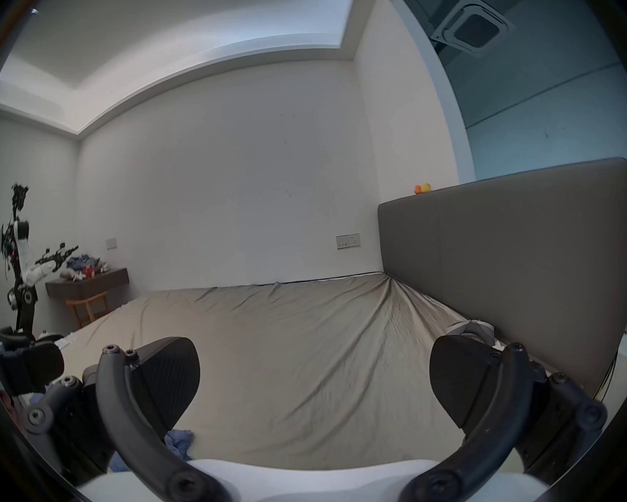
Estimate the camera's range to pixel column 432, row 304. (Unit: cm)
Close to 81.0 centimetres.
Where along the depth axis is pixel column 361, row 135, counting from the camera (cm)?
Depth: 138.6 centimetres.
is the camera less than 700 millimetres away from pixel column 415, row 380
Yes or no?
yes
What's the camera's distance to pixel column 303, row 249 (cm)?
About 147.1 centimetres from the camera.
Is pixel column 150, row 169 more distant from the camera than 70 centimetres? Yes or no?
yes
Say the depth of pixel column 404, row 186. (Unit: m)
It's about 1.079 metres away.
